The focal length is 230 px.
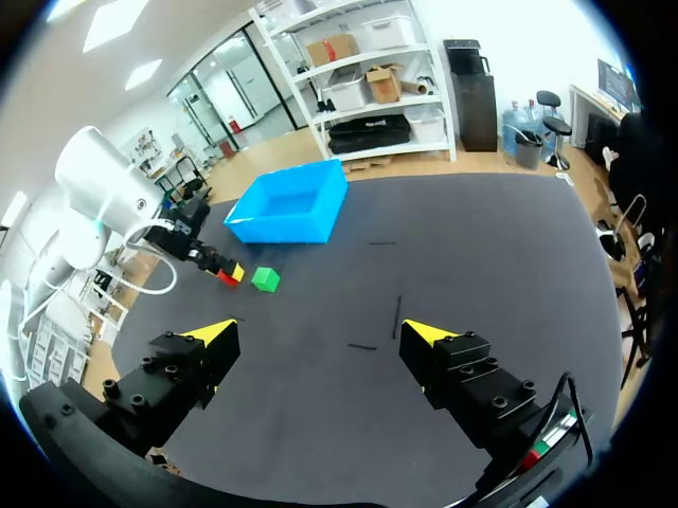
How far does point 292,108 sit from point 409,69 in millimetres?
2469

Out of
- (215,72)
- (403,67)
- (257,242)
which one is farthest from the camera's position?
(215,72)

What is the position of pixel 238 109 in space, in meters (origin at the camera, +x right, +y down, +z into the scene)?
(-1.679, -2.621, 3.454)

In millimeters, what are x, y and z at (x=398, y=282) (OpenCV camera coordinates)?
(97, 48, 291)

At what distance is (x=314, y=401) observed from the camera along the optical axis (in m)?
0.223

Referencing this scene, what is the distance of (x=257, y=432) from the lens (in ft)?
0.682

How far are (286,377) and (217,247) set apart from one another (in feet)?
1.299

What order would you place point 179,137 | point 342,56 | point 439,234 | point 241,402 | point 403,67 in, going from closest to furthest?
point 241,402 → point 439,234 → point 342,56 → point 403,67 → point 179,137

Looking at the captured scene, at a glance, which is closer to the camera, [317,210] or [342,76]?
[317,210]

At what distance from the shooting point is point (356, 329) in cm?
27.0

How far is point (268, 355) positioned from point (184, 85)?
5.371 metres

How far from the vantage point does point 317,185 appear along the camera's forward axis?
0.489m

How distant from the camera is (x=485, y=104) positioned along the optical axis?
1138 millimetres

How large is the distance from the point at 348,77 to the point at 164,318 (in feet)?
5.891

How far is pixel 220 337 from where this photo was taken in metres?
0.091

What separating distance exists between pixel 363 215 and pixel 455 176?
20.8 cm

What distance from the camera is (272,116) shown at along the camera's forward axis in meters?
3.491

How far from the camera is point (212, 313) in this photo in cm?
38.3

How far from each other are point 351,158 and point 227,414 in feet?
6.402

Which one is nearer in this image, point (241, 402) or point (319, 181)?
point (241, 402)

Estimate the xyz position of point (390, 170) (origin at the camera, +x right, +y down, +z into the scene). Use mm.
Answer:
(522, -629, 1732)

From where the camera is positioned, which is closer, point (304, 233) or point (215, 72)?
point (304, 233)

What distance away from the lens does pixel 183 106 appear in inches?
131.09
